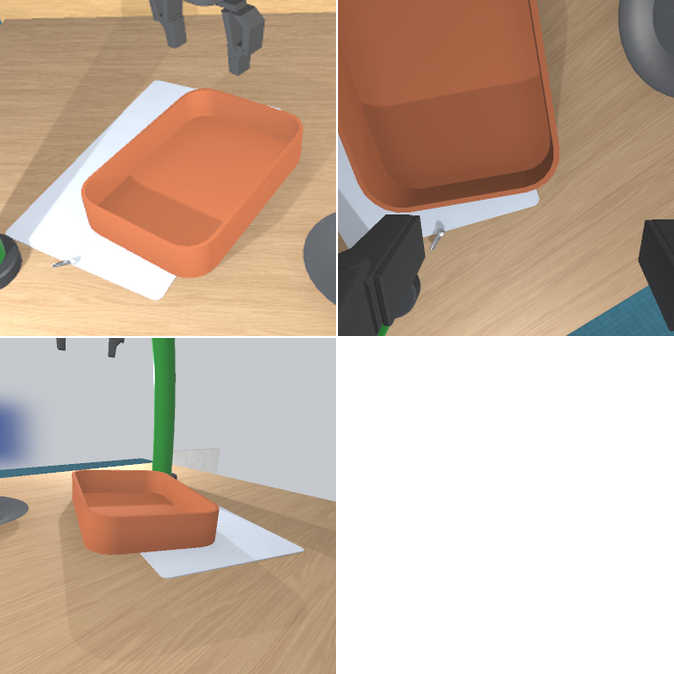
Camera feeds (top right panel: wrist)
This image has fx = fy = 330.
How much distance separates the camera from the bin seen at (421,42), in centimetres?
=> Estimated at 36.0 cm.
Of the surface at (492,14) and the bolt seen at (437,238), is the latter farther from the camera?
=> Yes
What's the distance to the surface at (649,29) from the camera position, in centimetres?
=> Estimated at 33.9 cm.
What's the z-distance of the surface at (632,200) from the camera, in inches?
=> Close to 16.1 in.
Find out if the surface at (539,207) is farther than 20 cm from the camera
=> Yes
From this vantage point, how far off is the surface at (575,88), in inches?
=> Estimated at 14.5 in.
